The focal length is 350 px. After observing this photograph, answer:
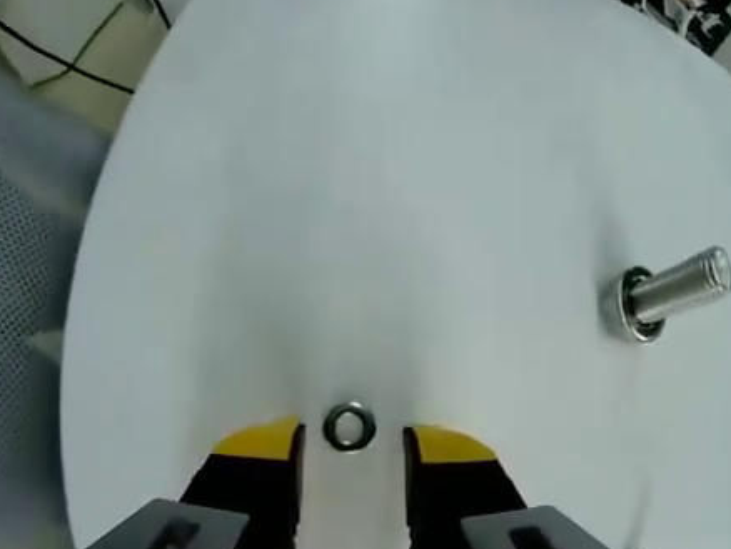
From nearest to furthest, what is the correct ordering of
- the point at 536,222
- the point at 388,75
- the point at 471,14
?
the point at 536,222 → the point at 388,75 → the point at 471,14

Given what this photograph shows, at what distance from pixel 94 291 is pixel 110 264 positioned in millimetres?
16

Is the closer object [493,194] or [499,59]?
[493,194]

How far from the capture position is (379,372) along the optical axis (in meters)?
0.13

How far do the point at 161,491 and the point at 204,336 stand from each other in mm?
72

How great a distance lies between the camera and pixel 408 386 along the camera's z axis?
0.13m

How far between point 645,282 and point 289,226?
160 mm

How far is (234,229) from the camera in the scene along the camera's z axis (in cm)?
14.5

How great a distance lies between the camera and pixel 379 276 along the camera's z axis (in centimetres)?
14.2

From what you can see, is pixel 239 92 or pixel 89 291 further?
pixel 239 92

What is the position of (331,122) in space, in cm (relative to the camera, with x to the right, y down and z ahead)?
(-1.6, -7.5, 16.4)

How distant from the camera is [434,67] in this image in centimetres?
18.1

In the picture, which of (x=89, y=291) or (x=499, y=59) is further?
(x=499, y=59)

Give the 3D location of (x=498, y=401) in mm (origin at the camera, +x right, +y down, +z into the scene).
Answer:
(54, 50, 129)

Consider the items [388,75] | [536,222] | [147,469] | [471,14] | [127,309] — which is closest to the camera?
[147,469]

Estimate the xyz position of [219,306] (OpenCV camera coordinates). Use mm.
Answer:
(-59, 13, 135)

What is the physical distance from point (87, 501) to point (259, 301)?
135mm

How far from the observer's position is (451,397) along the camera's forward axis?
0.13 metres

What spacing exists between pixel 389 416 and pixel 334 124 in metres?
0.14

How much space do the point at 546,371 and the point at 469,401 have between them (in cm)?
3.7

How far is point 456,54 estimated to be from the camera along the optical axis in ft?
0.61

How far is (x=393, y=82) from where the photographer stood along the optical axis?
175 millimetres

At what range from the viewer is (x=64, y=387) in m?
0.12
